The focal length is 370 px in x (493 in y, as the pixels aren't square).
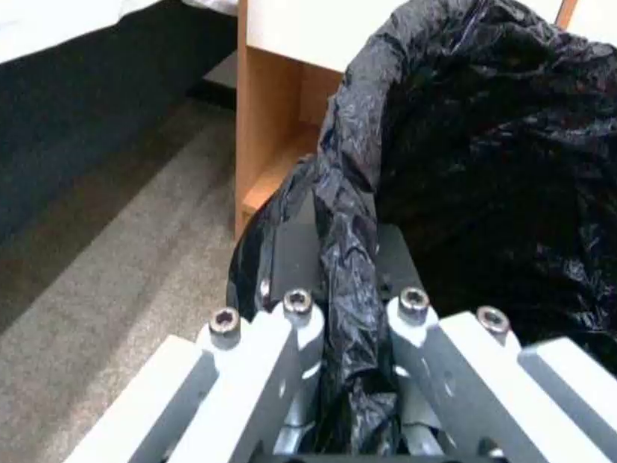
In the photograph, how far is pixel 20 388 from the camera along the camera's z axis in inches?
17.81

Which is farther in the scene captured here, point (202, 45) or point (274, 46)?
point (202, 45)

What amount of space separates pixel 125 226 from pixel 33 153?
0.326 m

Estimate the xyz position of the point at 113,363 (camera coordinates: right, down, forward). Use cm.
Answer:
(-26.7, 13.6, 49.2)

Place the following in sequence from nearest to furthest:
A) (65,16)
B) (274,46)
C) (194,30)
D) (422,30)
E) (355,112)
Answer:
(355,112) < (422,30) < (65,16) < (274,46) < (194,30)

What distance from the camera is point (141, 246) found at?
63.7 centimetres

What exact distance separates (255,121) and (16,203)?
0.344 metres

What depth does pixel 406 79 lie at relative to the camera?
14.9 centimetres

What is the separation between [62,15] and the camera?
10.95 inches

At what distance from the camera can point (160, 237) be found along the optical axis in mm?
656

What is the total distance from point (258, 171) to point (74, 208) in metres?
0.357

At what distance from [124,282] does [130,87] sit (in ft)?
0.804

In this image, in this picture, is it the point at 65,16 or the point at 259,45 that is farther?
the point at 259,45

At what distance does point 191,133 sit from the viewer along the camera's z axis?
903mm

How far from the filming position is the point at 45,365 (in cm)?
47.6

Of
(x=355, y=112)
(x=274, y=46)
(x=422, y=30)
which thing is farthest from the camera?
(x=274, y=46)

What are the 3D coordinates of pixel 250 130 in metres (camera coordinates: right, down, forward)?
(-0.095, -0.125, 0.594)

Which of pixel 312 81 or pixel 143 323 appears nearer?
pixel 143 323

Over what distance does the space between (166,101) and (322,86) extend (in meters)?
0.381

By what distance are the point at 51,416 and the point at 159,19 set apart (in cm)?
40.5

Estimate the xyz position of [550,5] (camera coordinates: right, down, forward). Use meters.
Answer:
(0.257, -0.180, 0.385)

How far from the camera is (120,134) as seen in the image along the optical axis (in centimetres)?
46.9

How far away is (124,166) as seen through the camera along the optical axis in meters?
0.776
